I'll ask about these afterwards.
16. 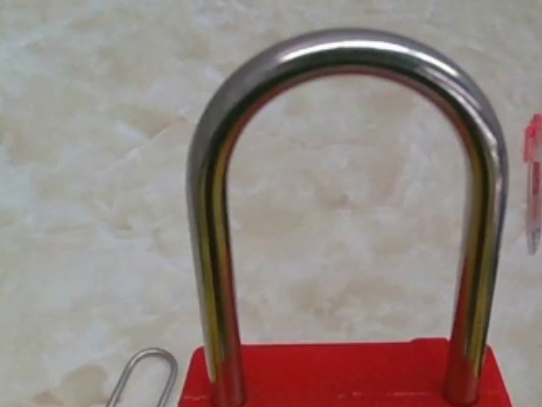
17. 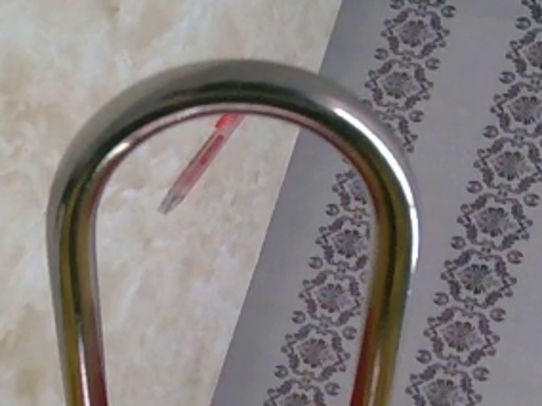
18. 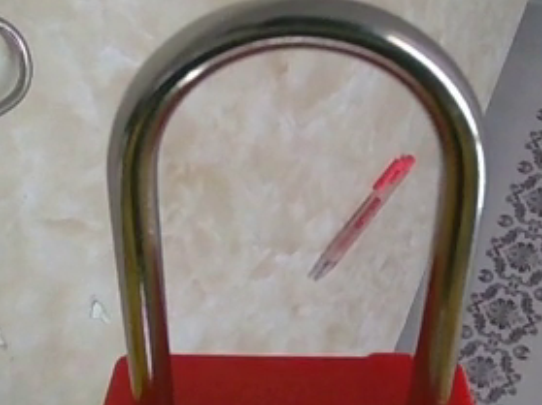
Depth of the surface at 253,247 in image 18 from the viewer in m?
0.416

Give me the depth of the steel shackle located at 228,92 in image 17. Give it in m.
0.061

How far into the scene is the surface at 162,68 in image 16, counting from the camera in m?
0.503

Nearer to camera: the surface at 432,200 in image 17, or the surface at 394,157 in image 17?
surface at 394,157 in image 17

